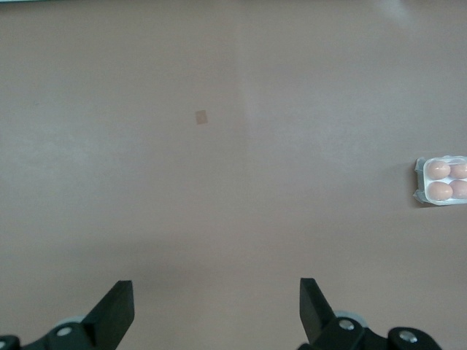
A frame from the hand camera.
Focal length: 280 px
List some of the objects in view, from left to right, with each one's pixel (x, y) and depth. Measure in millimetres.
brown egg: [436, 170]; 591 mm
brown egg: [437, 190]; 593 mm
clear plastic egg carton: [441, 181]; 604 mm

